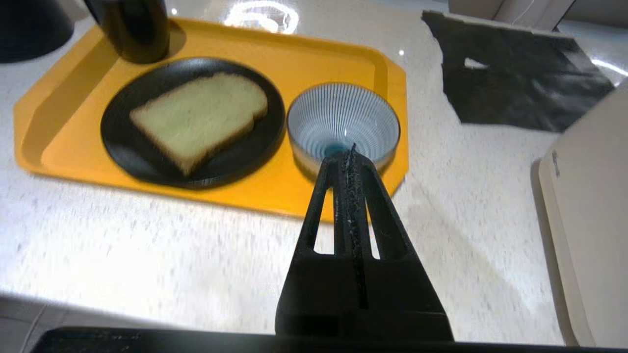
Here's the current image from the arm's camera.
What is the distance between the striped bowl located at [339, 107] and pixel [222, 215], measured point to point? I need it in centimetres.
About 17.5cm apart.

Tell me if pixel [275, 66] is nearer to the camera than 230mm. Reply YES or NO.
NO

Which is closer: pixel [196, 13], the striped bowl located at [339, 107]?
The striped bowl located at [339, 107], by the look of it.

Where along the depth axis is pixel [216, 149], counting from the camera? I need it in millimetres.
Looks like 341mm.

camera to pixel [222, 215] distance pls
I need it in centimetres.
Maybe 31.8cm.

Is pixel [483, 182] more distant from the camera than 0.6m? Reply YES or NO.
NO

